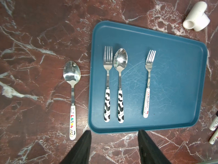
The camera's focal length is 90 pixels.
For my depth test, please say which of point (191, 129) and the cow fork at (107, 85) is the farther object.
point (191, 129)
For my depth test, please say which of the kitty fork at (148, 83) and point (39, 77) is the farther object.
kitty fork at (148, 83)
For my depth test, please say which of point (74, 84) and point (207, 62) is the farther object.
point (207, 62)
Checking: how far is the lettered spoon at (72, 96) from my camera right now, in centimeters? Just the number.
23.2
Between the kitty fork at (148, 83) and the lettered spoon at (72, 96), what's the distance, in centimeters? Just the number.
20.7
Depth to point (34, 11), please. In centimeters, please. Just the number.
20.7
